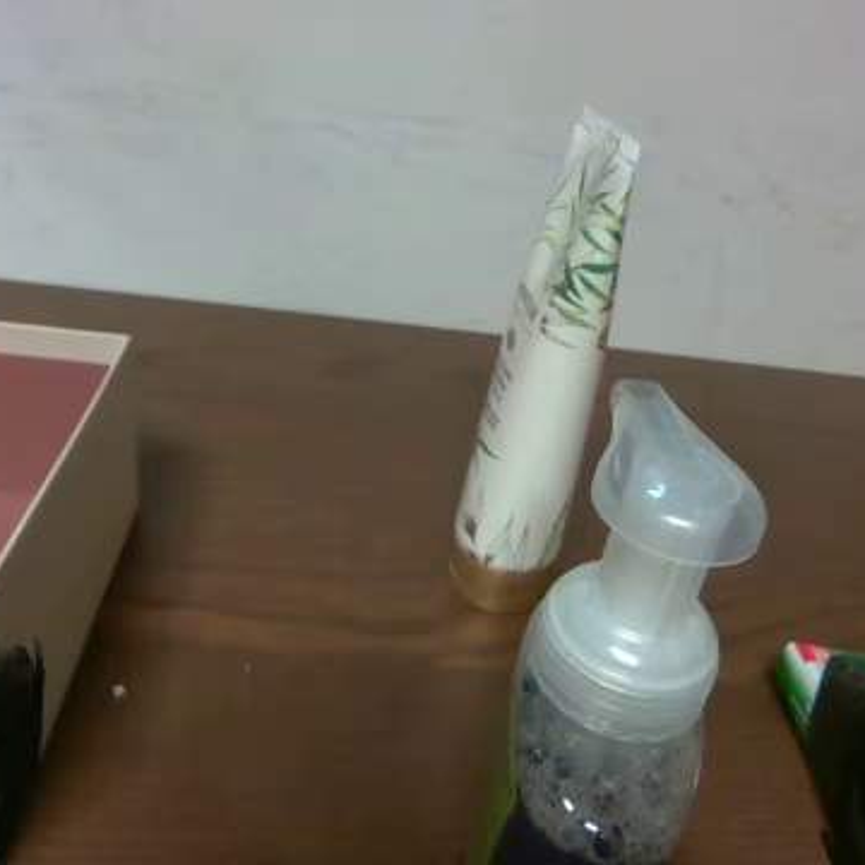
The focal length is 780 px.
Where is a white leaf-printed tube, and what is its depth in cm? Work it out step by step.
Location: (534, 424)
Edge pixels: (489, 608), (607, 122)
Apparent span = sqrt((607 - 489)^2 + (608 - 122)^2) = 500 px
Physical span: about 20.6 cm
Distance from the camera = focal length * physical span / apparent span = 780 * 20.6 / 500 = 32.1 cm
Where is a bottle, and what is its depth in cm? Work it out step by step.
Location: (618, 647)
Edge pixels: (535, 615), (716, 662)
Apparent span = sqrt((716 - 535)^2 + (662 - 615)^2) = 187 px
Physical span: about 4.1 cm
Distance from the camera = focal length * physical span / apparent span = 780 * 4.1 / 187 = 17.1 cm
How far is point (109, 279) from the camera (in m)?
0.593
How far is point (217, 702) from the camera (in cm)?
29.2
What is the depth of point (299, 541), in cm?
37.7
